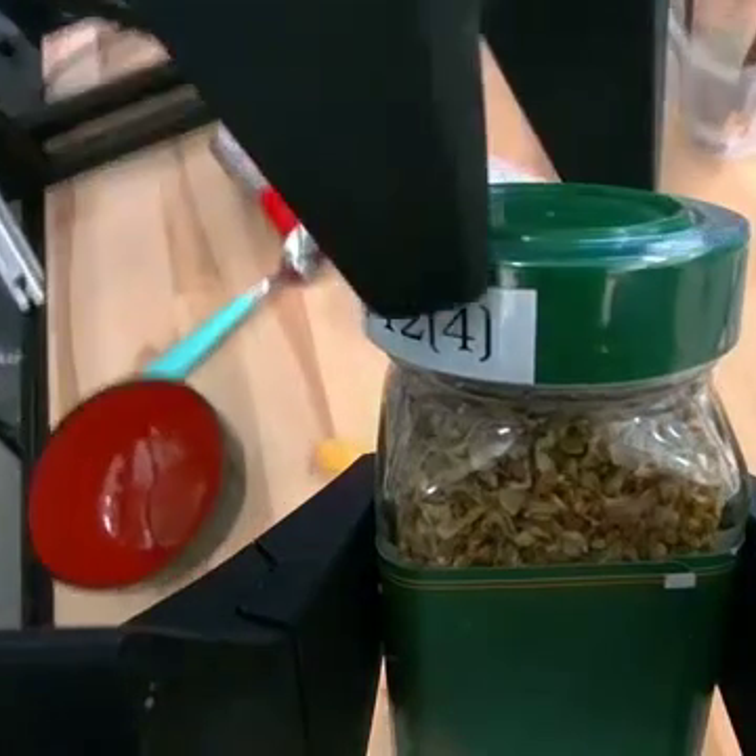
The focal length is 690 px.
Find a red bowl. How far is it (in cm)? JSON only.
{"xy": [131, 469], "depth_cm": 38.0}
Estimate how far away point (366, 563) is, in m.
0.08
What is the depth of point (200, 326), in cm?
45.3
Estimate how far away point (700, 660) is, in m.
0.08
